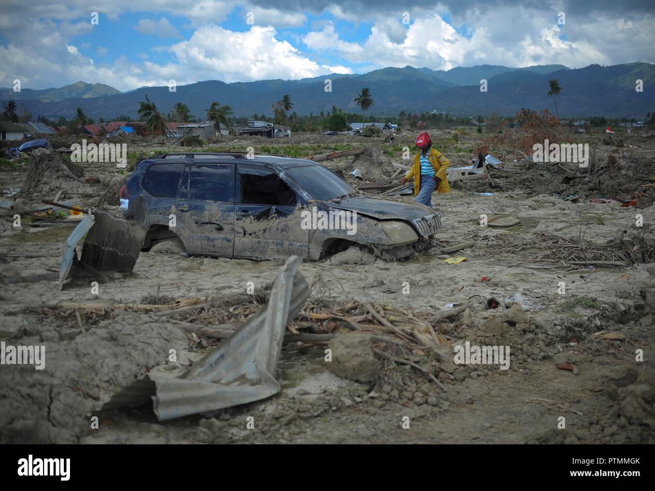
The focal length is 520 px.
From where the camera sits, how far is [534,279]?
7606 millimetres

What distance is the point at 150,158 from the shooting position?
9.00 metres

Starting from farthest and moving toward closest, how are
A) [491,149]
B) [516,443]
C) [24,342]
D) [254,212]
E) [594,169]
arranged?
[491,149], [594,169], [254,212], [24,342], [516,443]

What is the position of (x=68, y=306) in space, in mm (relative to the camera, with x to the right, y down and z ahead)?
(-2756, 650, 5585)

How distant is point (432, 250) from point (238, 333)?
5430 mm

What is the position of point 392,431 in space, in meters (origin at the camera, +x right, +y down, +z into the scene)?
(0.48, 1.37, 3.86)

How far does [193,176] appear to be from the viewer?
854cm

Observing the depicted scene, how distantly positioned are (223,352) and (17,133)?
78.1 meters

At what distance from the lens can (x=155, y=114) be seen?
61706 mm

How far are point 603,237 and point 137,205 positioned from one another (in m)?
8.89

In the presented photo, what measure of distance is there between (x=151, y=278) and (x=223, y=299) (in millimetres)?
2076

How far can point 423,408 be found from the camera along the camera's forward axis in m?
4.21

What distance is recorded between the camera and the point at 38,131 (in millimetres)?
78294

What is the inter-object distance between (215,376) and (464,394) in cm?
208

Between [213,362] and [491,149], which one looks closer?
[213,362]

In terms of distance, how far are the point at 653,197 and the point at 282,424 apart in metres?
15.4

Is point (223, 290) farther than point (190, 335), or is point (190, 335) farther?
point (223, 290)

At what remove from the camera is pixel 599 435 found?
377 centimetres

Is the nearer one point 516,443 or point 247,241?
point 516,443

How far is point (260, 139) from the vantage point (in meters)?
58.8

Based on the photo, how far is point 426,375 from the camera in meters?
4.65

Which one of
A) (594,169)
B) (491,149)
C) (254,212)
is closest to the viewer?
(254,212)
